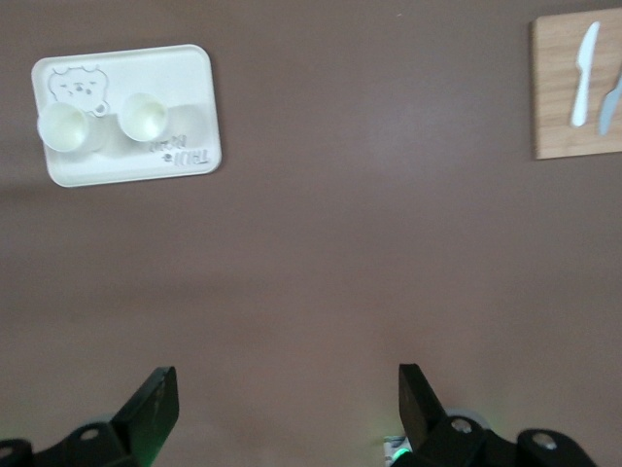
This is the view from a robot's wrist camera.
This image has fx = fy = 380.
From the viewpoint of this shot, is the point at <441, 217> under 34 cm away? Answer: no
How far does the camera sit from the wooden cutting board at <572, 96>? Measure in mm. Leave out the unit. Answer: 650
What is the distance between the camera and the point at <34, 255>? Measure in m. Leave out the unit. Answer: 0.696
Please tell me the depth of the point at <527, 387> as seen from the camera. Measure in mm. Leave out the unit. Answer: 725
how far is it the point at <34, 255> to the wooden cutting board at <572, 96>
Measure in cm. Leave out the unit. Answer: 101.4
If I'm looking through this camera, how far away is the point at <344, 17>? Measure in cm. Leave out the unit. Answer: 64.9
